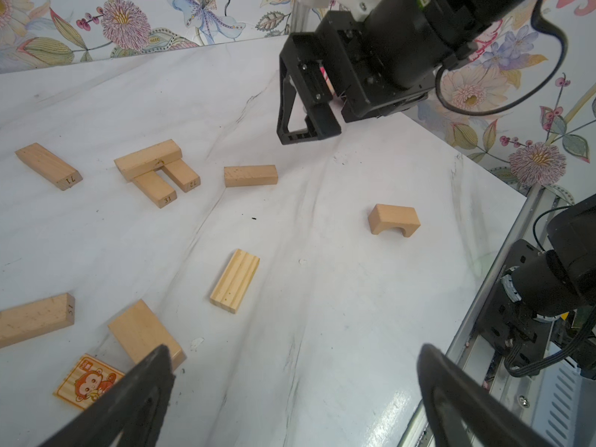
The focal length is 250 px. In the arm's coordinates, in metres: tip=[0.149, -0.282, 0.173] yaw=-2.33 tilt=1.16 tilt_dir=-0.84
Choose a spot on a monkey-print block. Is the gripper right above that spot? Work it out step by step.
Monkey-print block: at (89, 383)
Where the gripper would land: (256, 404)
Gap right in the image: about -0.132 m
Gap up in the image: about 0.011 m
Image right, in the arm's axes = (cos(yaw), sin(yaw)) = (cos(-2.33), sin(-2.33)) = (-0.688, -0.725)
Image up, in the arm's axes = (-sin(yaw), cos(yaw)) = (0.725, -0.688)
Move = gap right * image right + gap up * image up = -0.132 * (-0.688, -0.725) + 0.011 * (0.725, -0.688) = (0.099, 0.088) m
Target = tip + move = (0.149, -0.282) + (0.099, 0.088) = (0.248, -0.194) m
Length of the move = sqrt(0.099^2 + 0.088^2) = 0.132 m
Lined up (within 0.02 m)? 0.132 >= 0.02, so no
